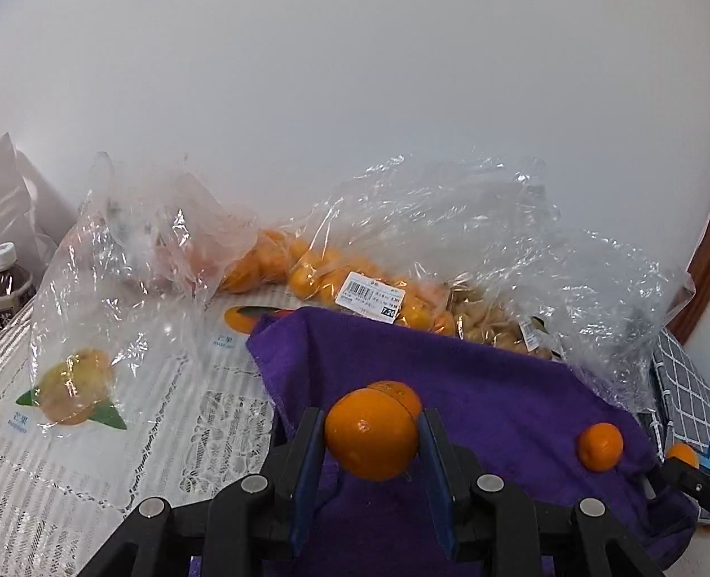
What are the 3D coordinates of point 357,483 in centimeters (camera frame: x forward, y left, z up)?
(17.1, 0.0, -10.8)

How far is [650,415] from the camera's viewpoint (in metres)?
0.273

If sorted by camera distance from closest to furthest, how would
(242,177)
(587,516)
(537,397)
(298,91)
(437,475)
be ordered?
1. (587,516)
2. (437,475)
3. (537,397)
4. (298,91)
5. (242,177)

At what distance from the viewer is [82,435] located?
0.463 ft

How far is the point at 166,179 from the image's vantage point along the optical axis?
0.255 meters

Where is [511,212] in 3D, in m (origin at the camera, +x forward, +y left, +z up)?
(0.366, -0.178, 0.091)

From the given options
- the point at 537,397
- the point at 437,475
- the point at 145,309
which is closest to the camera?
the point at 437,475

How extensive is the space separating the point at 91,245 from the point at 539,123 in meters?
0.482

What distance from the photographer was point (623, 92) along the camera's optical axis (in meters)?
0.323

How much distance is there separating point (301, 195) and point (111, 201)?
0.695ft

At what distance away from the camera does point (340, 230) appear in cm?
34.1

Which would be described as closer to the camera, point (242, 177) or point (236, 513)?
point (236, 513)

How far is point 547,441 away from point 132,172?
0.534 metres

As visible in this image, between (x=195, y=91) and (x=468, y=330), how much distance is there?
404 millimetres

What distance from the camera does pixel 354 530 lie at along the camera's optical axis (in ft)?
0.475

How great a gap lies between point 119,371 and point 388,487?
0.190 m

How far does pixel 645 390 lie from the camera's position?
10.36 inches

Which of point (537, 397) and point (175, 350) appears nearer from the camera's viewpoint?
point (175, 350)

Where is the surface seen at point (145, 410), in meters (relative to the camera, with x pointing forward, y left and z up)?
(0.175, 0.130, -0.070)

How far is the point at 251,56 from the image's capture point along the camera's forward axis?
1.023 feet

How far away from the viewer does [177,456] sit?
0.516ft

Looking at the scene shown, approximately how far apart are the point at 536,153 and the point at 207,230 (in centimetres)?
38.7

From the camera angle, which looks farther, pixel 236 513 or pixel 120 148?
pixel 120 148
